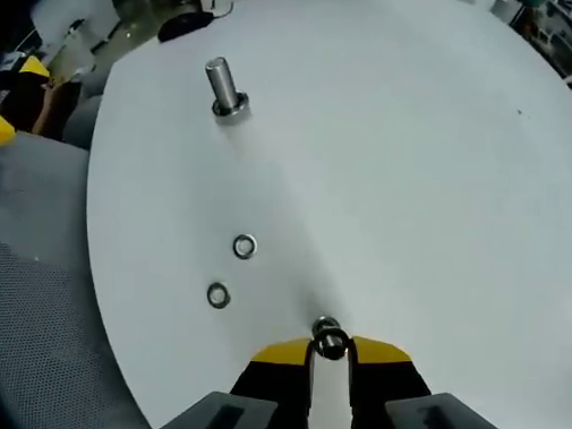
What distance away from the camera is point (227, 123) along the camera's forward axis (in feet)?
0.71

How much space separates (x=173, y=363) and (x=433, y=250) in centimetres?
22.7

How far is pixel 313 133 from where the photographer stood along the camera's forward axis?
203 millimetres

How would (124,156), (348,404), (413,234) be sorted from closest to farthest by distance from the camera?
1. (348,404)
2. (413,234)
3. (124,156)

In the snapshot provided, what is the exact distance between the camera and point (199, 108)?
0.23 metres

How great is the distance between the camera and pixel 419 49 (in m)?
0.25

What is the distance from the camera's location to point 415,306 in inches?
5.76

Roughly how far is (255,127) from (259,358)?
7.47 inches

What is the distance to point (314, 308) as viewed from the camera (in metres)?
0.15

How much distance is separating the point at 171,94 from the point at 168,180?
0.434ft

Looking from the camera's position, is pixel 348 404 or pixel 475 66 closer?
pixel 348 404

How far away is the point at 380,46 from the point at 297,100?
0.16 meters

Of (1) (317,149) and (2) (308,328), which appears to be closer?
(2) (308,328)

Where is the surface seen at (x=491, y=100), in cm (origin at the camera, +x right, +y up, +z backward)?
(27.0, 16.9, -21.0)

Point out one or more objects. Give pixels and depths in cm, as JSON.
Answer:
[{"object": "stud", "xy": [224, 88], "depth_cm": 18.3}]

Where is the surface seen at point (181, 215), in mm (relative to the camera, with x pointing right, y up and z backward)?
(-89, 0, -191)

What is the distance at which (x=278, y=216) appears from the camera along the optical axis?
0.18 metres

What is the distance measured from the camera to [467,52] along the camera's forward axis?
252mm
